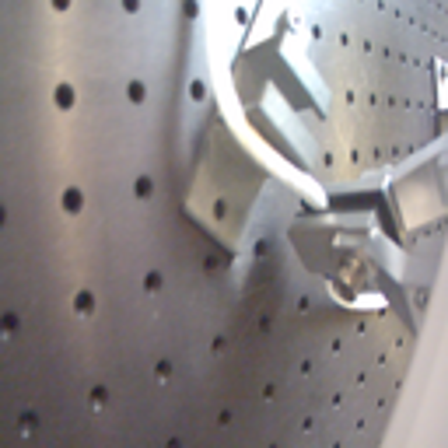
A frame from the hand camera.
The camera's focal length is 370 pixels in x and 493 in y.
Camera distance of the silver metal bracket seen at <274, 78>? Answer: 0.125 m
